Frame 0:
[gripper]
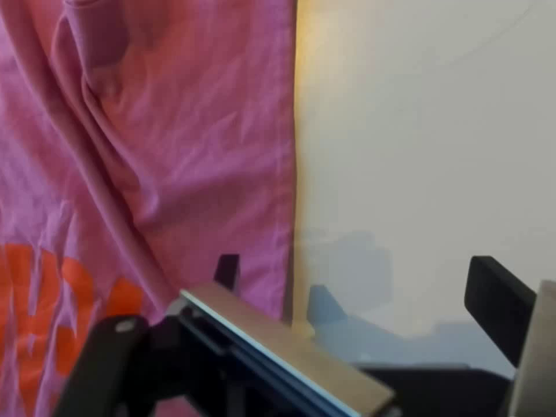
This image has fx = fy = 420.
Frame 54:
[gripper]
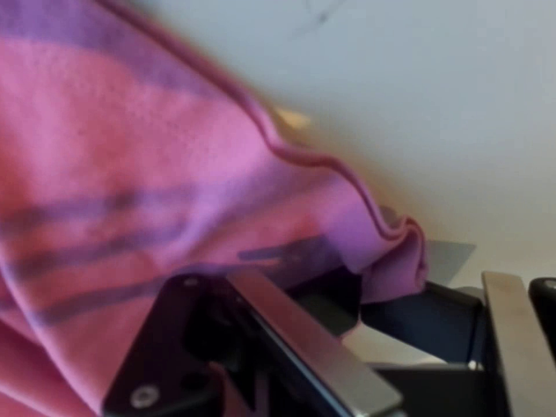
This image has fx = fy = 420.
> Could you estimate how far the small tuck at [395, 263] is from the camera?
It's about 13.1 centimeters away.
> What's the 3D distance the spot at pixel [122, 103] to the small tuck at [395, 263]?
8.9 centimeters or so.
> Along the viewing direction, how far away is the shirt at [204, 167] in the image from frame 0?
It's 22.8 centimeters away.
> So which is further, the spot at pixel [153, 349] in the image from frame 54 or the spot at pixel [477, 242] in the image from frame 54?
The spot at pixel [477, 242] in the image from frame 54, it's more distant.
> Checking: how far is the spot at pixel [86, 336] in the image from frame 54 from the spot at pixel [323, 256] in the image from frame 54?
My estimate is 7.9 centimeters.
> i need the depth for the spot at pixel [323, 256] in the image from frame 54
Approximately 13.1 centimeters.
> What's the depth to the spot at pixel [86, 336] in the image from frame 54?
The spot at pixel [86, 336] in the image from frame 54 sits about 13.4 centimeters away.
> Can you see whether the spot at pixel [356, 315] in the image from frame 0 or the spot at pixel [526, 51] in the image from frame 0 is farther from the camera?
Farther: the spot at pixel [356, 315] in the image from frame 0
